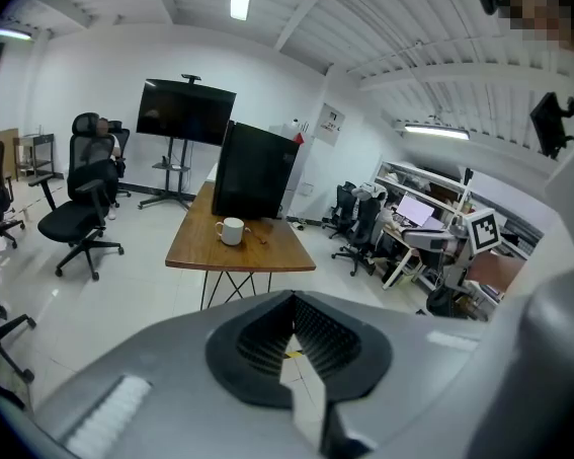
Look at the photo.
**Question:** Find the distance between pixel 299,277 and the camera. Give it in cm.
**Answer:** 165.9 cm

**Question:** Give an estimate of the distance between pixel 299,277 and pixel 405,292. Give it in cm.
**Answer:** 169.4 cm

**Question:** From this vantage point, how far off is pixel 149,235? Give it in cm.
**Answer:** 133.7 cm

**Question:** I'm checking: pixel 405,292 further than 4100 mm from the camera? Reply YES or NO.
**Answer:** NO

